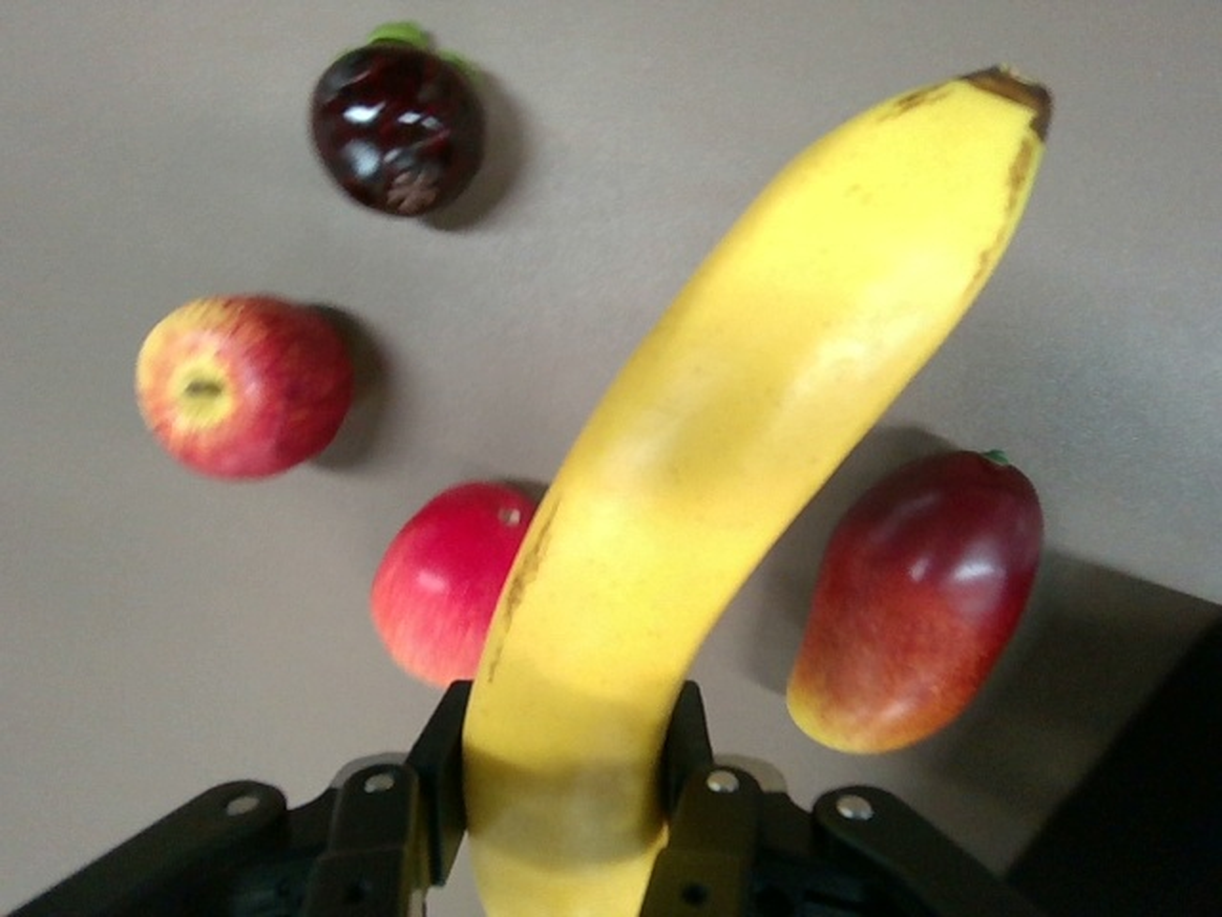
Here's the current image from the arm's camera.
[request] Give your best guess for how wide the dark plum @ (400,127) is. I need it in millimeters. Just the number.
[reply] 59
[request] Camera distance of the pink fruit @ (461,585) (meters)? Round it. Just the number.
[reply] 0.26
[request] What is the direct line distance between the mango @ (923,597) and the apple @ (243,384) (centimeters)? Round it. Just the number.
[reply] 25
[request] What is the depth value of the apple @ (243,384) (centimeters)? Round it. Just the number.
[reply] 27
